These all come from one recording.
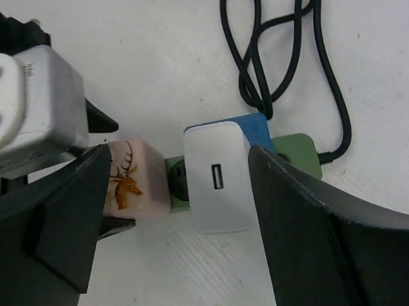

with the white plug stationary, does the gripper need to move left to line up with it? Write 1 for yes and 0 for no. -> 0
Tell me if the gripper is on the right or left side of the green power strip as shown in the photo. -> Left.
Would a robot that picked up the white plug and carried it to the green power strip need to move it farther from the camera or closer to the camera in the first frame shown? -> Farther.
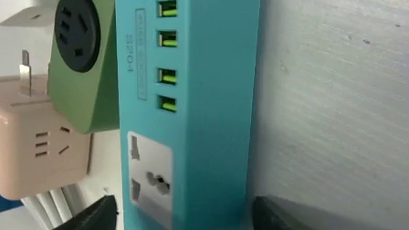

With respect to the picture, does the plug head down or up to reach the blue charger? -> Up.
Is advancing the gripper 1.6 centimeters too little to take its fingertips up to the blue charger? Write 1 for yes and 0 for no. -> 1
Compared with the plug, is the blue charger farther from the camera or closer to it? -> Closer.
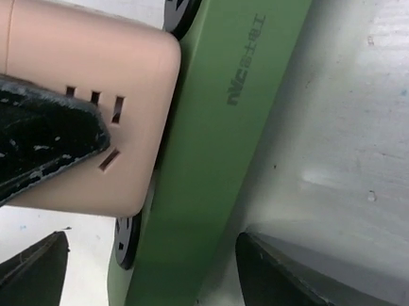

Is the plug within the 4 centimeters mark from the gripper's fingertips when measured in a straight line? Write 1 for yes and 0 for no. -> 0
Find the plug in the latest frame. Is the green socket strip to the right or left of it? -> Right.
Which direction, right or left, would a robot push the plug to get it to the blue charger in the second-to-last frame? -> Right.
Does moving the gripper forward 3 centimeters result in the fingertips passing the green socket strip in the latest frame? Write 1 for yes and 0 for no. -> 1
